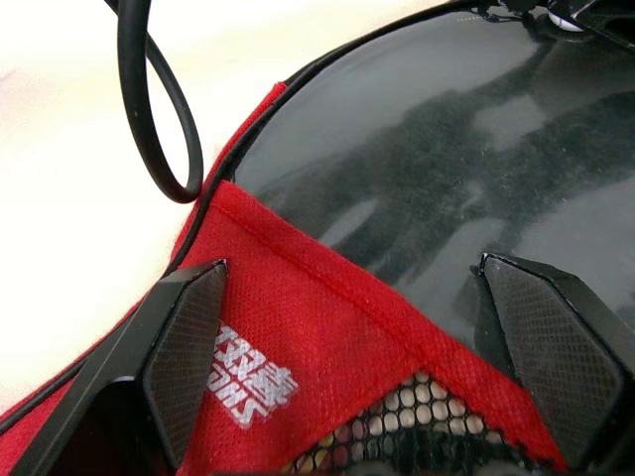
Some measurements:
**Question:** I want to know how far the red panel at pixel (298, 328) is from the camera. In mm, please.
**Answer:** Approx. 97 mm.

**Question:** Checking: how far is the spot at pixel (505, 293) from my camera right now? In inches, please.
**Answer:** Approx. 3.5 in.

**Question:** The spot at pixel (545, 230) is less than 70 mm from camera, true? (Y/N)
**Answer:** N.

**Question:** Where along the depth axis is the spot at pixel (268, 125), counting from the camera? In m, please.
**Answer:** Approx. 0.129 m.

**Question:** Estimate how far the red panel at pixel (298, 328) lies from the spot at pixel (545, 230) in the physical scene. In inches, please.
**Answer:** Approx. 2.8 in.

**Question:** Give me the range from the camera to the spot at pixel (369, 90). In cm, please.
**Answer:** Approx. 13.5 cm.

